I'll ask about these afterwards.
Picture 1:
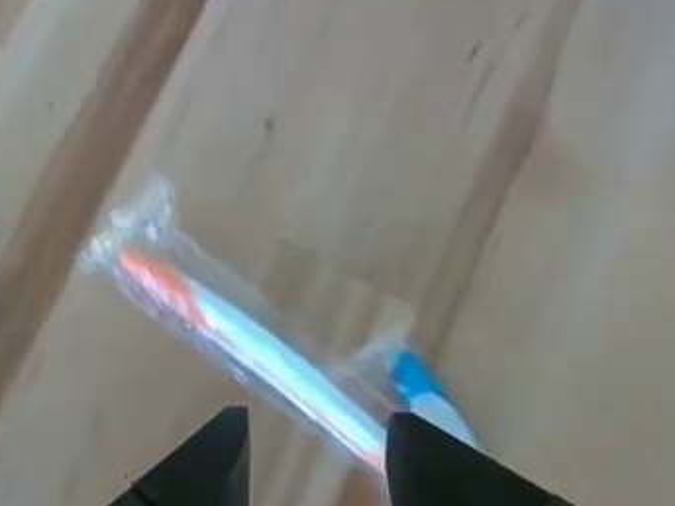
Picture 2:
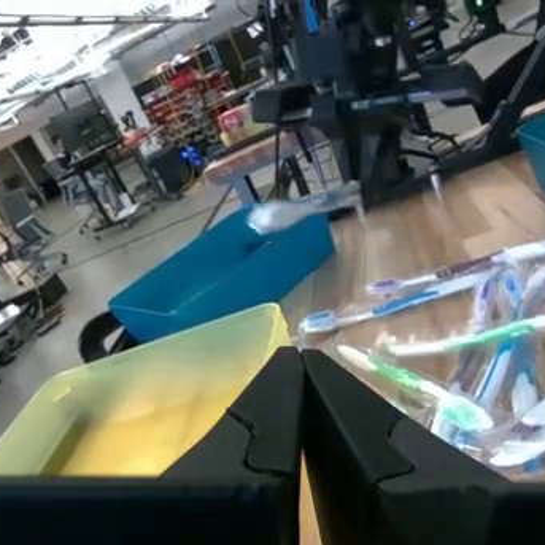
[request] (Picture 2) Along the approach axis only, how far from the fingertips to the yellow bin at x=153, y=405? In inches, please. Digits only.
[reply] 13.7
